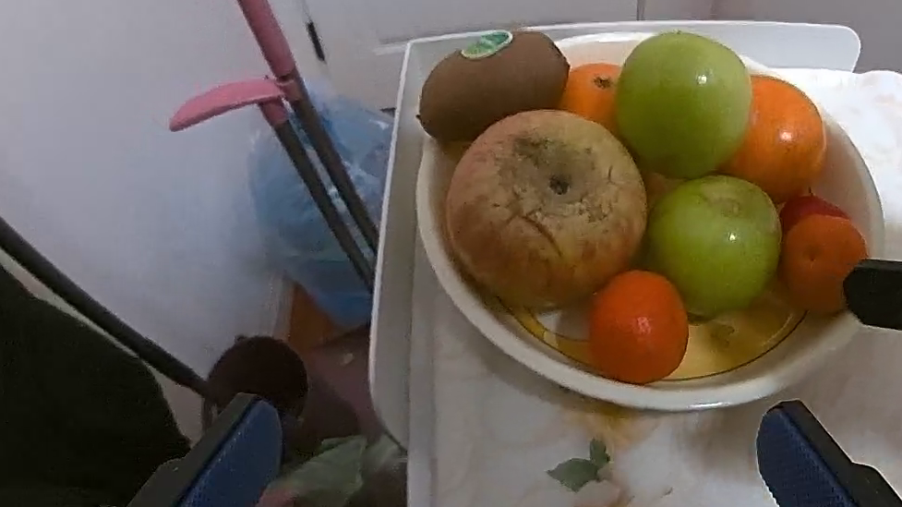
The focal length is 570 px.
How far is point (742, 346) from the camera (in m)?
0.21
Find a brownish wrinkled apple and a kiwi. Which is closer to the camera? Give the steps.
Brownish wrinkled apple: at (548, 205), depth ≈ 18.0 cm
Kiwi: at (502, 76), depth ≈ 21.2 cm
Compare the depths: 18.0 < 21.2
Closer to the camera: brownish wrinkled apple
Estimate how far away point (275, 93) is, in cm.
40.5
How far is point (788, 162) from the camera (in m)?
0.21
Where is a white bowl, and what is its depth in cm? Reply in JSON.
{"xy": [846, 180], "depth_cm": 22.9}
